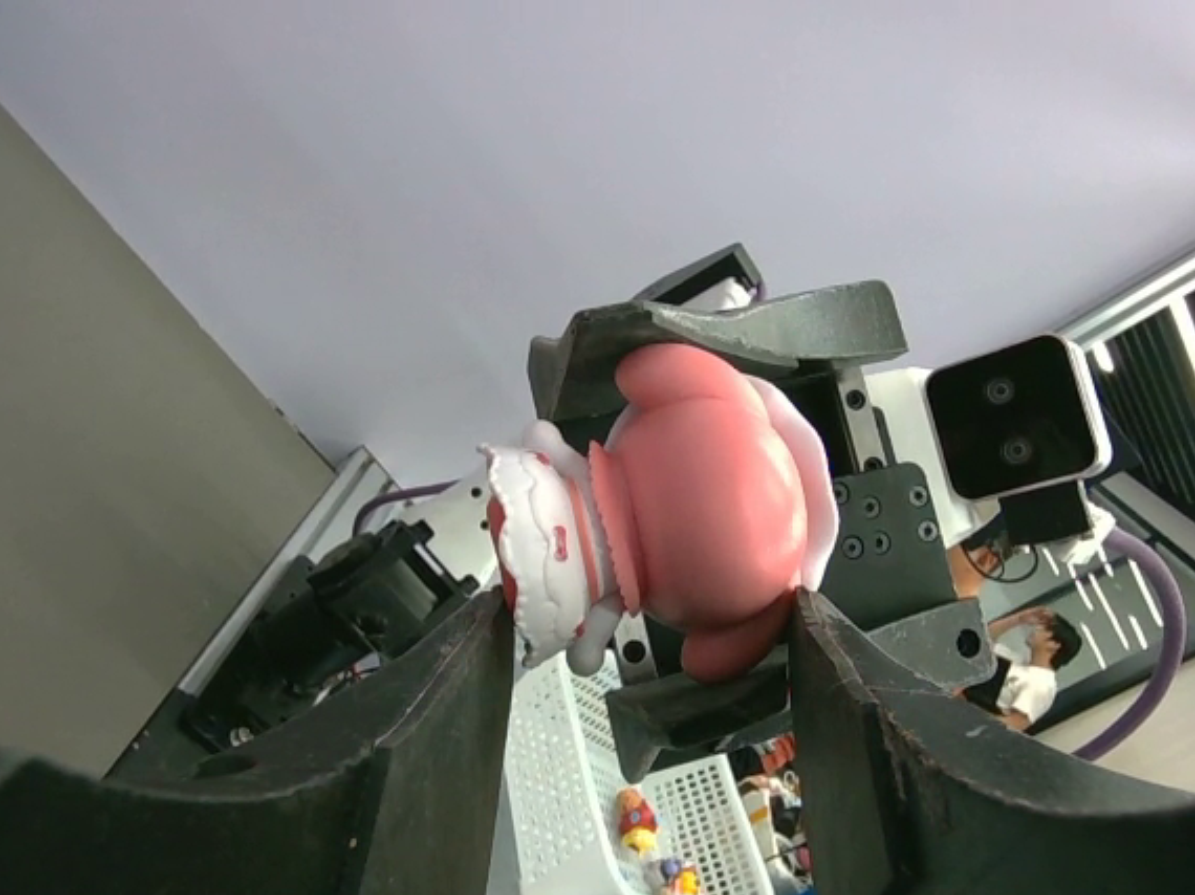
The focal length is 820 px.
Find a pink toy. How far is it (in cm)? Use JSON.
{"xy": [697, 522], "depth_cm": 13.5}
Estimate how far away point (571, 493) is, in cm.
14.3
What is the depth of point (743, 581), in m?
0.136
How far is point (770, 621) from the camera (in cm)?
14.2
